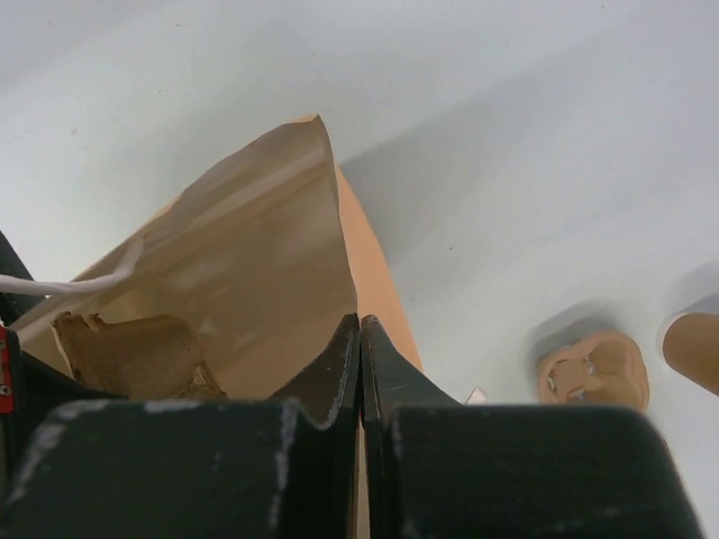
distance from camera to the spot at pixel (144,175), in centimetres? 37.6 centimetres.
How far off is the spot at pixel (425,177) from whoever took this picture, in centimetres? 40.5 centimetres.
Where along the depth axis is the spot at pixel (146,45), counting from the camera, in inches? 14.3 inches.
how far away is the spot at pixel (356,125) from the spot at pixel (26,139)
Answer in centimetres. 27.7 centimetres.
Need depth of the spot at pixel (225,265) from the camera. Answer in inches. 15.0 inches.
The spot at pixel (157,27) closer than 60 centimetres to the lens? Yes.
